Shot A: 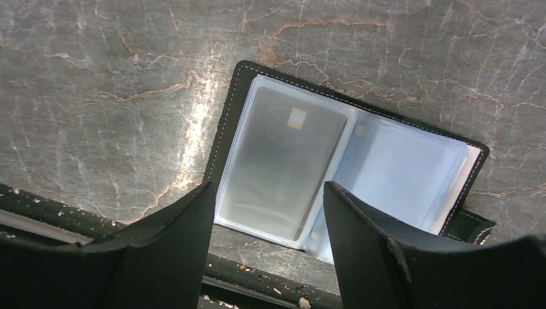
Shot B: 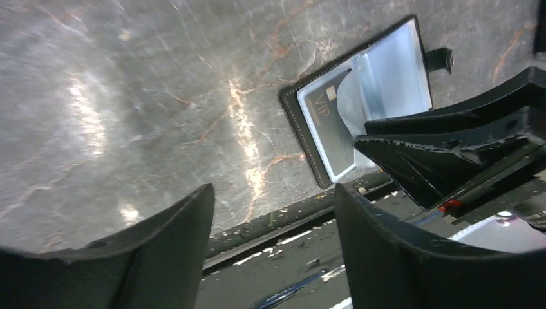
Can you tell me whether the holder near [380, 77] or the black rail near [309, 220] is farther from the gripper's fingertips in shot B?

holder

